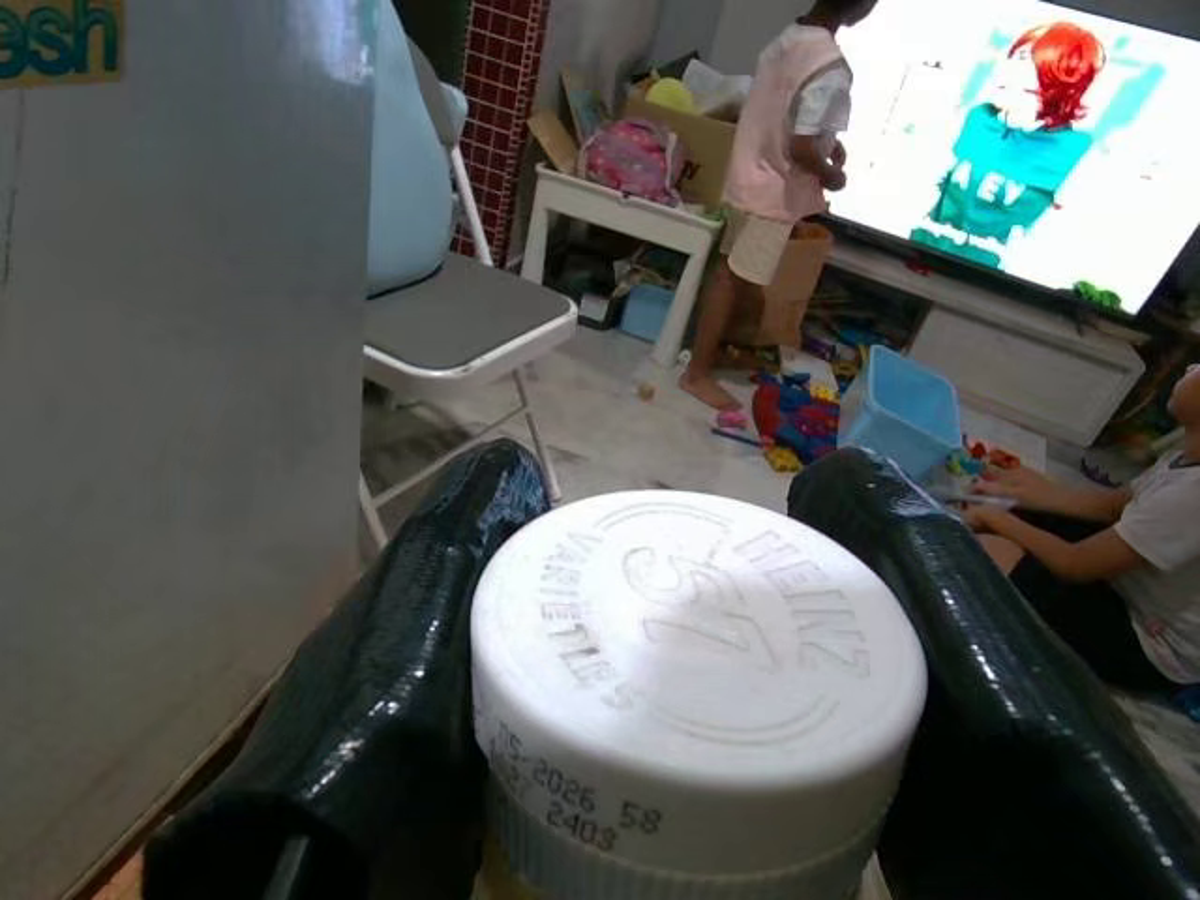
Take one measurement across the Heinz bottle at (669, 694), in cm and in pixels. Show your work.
Real size ≈ 3.5 cm
Edges: (471, 694), (925, 694)
Size in the image = 925 − 471 = 454 px
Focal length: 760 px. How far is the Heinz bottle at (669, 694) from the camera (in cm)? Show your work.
Depth = focal length × real size / size in the image = 760 × 3.5 / 454 = 5.9 cm
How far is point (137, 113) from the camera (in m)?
0.399
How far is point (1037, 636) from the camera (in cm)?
6.1
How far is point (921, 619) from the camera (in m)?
0.064
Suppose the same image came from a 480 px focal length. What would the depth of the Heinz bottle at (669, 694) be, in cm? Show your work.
Depth = focal length × real size / size in the image = 480 × 3.5 / 454 = 3.7 cm
